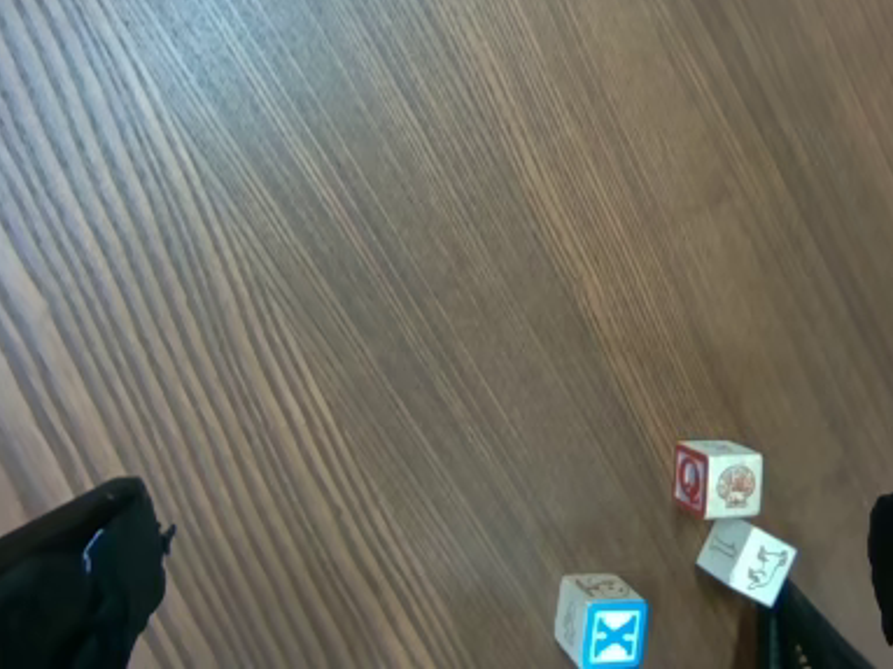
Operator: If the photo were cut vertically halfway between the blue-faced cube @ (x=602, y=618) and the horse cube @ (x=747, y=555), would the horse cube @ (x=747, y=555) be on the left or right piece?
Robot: right
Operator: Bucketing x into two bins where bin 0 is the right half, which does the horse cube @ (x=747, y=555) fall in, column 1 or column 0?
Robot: column 0
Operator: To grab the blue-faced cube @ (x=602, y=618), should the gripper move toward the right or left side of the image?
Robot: right
